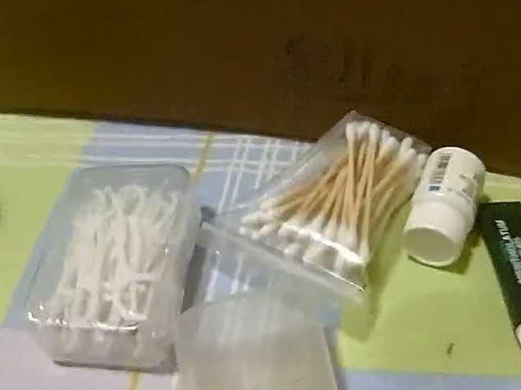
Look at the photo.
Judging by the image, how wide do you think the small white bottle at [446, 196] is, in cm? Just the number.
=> 2.6
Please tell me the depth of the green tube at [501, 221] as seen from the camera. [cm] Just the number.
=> 24.3
